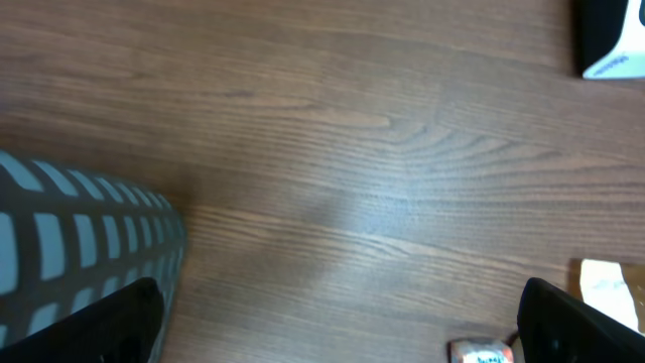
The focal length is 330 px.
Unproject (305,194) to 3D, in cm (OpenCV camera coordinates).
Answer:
(-1.8, 1.2, 33.9)

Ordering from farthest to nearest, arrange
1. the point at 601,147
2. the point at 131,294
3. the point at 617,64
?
the point at 601,147, the point at 617,64, the point at 131,294

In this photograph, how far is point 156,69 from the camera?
344 millimetres

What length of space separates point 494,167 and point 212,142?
29.8cm

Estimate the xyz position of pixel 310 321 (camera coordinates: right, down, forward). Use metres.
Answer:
(-0.013, 0.140, 0.330)

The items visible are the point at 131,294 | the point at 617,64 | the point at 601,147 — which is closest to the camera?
the point at 131,294

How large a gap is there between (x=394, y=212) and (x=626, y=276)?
249mm

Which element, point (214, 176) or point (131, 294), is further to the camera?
point (214, 176)

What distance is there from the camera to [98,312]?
7.2cm

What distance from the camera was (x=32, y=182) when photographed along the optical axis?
0.139 meters

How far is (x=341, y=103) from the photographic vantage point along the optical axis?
346 mm

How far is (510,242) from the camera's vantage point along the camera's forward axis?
0.341m

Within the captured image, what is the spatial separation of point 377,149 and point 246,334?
0.757 feet

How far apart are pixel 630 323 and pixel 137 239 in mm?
448

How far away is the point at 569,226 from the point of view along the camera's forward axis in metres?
0.343

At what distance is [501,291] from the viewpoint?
33.7 cm

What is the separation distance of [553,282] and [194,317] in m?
0.373

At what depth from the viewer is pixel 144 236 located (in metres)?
0.219

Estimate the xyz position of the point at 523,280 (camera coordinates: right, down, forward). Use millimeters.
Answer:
(209, 103, 338)

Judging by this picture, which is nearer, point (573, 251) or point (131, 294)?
point (131, 294)

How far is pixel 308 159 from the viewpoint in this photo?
341 millimetres

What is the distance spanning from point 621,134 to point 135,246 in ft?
1.552
